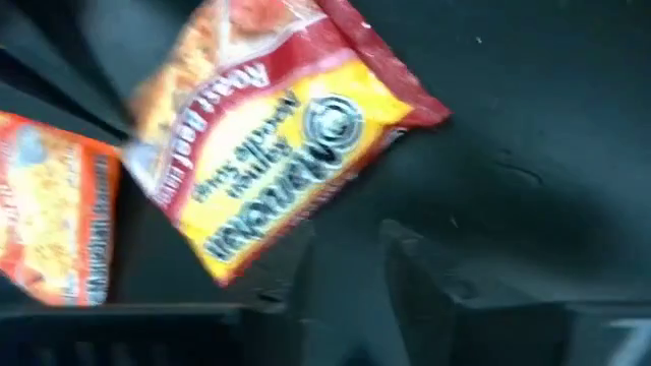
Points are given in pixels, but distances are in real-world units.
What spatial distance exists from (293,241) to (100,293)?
206 mm

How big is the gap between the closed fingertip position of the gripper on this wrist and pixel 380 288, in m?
0.060

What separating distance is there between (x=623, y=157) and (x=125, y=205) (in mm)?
265

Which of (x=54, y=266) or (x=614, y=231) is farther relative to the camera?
(x=54, y=266)

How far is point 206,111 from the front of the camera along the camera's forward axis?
14.6cm

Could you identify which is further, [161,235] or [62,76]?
[161,235]

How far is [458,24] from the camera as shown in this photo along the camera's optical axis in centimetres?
13.7

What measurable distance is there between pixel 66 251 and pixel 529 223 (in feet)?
0.837

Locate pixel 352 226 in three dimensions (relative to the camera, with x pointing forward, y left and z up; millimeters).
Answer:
(161, -13, -21)

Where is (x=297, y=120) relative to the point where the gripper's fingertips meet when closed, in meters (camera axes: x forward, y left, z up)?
(0.024, 0.021, 0.043)

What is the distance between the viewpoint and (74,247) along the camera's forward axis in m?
0.205

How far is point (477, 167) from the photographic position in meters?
0.138

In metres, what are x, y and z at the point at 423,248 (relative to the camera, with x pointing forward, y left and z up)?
(0.084, -0.025, -0.016)

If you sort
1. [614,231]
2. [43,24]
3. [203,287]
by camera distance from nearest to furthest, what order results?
[614,231]
[43,24]
[203,287]

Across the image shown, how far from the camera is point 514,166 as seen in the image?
0.132m

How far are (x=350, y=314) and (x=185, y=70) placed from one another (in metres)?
0.138

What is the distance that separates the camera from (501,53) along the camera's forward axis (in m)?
0.131

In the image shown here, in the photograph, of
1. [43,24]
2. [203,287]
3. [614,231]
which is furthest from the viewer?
[203,287]

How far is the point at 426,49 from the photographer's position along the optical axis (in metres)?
0.143

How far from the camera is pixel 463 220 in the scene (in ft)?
0.463

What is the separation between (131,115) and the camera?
164 mm

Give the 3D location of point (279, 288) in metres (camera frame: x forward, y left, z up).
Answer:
(0.064, 0.009, -0.020)

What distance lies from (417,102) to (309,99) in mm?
42

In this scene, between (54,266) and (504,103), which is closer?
(504,103)

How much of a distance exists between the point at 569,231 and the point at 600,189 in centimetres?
1.9

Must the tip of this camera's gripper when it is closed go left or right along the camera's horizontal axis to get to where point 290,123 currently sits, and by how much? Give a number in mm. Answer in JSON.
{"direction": "left", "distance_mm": 24}

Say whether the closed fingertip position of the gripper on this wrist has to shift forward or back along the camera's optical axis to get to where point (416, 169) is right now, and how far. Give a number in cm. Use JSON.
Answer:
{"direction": "forward", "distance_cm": 3.8}
